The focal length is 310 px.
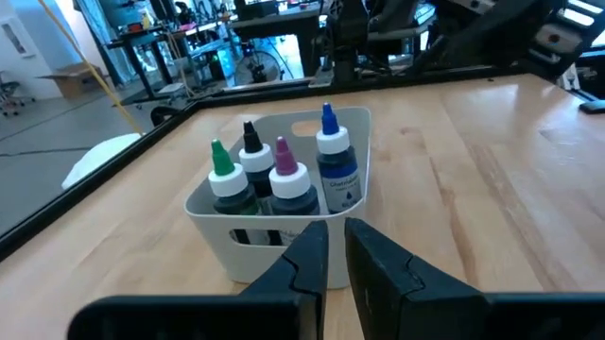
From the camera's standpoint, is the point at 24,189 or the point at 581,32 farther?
the point at 24,189

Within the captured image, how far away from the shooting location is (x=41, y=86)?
17.314 feet

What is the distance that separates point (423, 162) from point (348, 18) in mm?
359

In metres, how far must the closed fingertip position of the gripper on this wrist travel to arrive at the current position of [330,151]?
0.156

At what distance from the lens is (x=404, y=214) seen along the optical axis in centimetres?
30.7

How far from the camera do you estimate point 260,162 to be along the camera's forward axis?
25.3 cm

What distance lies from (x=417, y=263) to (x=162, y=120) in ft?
2.449

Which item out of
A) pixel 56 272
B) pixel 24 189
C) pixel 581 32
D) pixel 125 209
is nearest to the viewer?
pixel 581 32

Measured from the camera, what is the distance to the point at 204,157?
50.7cm

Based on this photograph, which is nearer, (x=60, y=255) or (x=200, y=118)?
(x=60, y=255)

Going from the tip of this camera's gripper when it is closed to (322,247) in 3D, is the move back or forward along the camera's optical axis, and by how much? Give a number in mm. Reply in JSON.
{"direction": "back", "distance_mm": 28}

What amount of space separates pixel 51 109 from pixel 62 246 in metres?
6.346

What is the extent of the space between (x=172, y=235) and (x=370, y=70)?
1.795ft

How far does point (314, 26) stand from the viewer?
1.008 meters

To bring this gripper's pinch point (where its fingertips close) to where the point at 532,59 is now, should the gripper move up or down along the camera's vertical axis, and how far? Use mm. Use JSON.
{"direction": "up", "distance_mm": 108}

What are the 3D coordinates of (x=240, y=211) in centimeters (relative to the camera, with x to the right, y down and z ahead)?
(-4.9, 2.9, 23.5)

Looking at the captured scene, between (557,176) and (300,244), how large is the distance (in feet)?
1.154

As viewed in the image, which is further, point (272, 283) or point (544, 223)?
point (544, 223)

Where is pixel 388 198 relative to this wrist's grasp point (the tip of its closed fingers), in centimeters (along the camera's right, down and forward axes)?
(8.0, 0.8, 22.4)

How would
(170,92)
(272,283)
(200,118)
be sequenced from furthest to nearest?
(170,92)
(200,118)
(272,283)

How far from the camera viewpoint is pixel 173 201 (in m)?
0.405

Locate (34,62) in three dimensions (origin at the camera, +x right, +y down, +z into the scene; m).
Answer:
(-4.578, -1.880, 5.134)

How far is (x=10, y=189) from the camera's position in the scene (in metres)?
2.644

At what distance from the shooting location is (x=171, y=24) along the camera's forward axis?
3824 millimetres

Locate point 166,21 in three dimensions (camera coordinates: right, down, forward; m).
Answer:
(-1.697, -1.876, 3.733)

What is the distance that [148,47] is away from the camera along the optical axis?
420.8 cm

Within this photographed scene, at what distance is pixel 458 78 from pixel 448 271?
500mm
